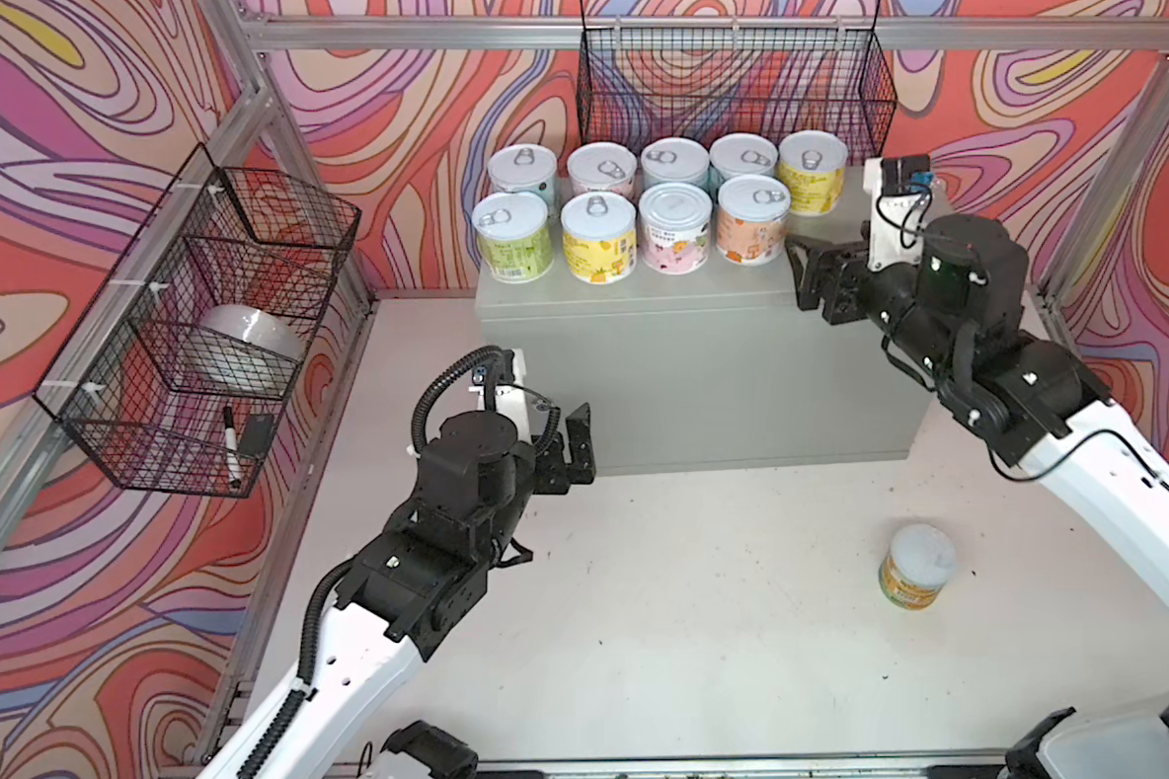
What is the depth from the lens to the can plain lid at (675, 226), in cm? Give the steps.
Physical span ≈ 10.3 cm
Edge pixels: (675, 179), (675, 274)
Span in the image = 274 − 179 = 95 px
Focal length ≈ 720 px
Distance = focal length × physical span ÷ span in the image = 720 × 10.3 ÷ 95 = 78.1 cm
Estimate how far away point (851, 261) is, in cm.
60.0
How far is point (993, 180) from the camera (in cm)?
113.3
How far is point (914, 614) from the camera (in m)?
0.892
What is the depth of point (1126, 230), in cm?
110.1
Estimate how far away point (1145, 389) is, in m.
1.048
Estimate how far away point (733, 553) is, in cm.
93.5
